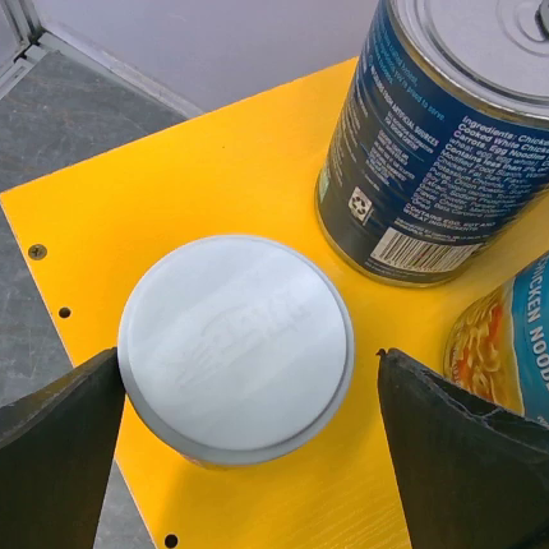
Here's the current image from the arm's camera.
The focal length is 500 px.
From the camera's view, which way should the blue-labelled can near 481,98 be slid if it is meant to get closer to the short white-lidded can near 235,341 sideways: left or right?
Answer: Left.
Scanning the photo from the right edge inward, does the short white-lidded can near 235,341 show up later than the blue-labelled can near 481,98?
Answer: Yes.
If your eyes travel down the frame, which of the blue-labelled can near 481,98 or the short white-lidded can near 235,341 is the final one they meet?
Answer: The short white-lidded can.
